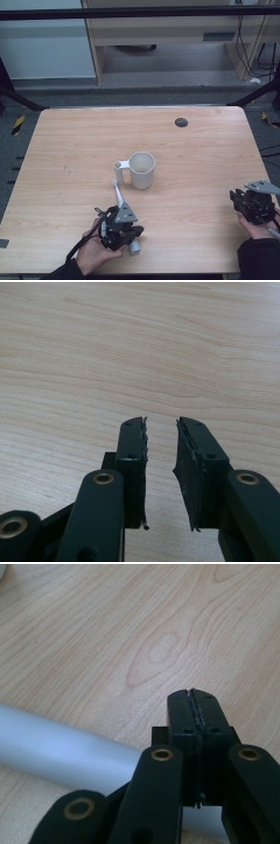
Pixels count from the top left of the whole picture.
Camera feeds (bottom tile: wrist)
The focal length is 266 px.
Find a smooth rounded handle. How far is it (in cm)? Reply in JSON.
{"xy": [23, 739], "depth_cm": 10.9}
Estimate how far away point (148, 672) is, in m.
0.145
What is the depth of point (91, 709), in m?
0.134
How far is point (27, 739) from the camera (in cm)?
10.9
